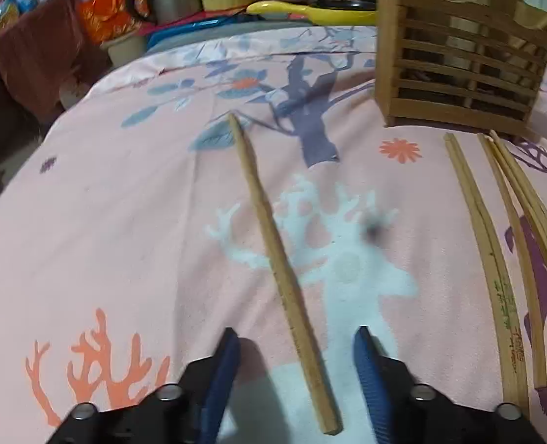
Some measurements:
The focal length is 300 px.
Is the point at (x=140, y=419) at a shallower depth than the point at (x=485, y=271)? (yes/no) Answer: Yes.
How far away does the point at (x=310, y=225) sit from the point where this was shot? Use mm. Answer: Approx. 159mm.
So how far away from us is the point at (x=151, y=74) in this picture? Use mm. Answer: Approx. 371mm.
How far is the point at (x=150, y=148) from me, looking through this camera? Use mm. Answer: Approx. 228mm.
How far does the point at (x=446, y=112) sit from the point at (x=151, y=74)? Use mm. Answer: Approx. 373mm.
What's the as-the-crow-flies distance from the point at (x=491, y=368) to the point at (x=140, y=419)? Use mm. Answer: Approx. 140mm.
